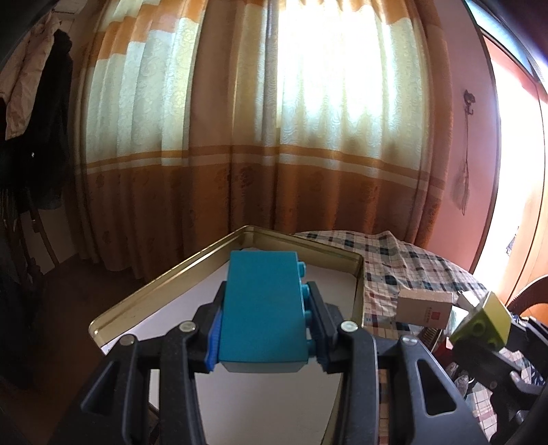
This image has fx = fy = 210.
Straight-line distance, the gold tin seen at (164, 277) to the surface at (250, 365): 0.160 m.
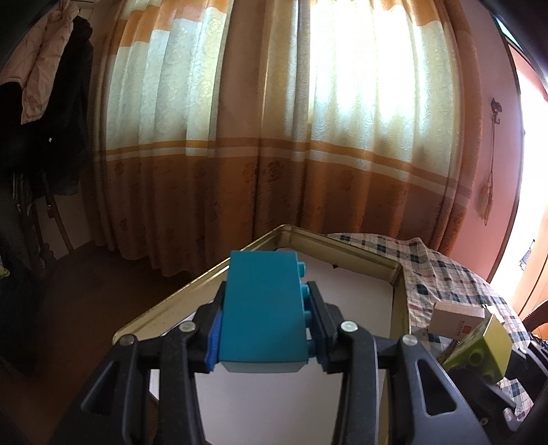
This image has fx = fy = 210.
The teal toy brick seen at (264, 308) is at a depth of 0.092 m.
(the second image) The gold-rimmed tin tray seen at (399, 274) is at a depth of 0.246 m.
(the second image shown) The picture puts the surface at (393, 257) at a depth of 0.368 m.
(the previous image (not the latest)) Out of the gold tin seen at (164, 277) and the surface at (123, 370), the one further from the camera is the gold tin seen at (164, 277).
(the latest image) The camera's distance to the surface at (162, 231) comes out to 0.952 m.
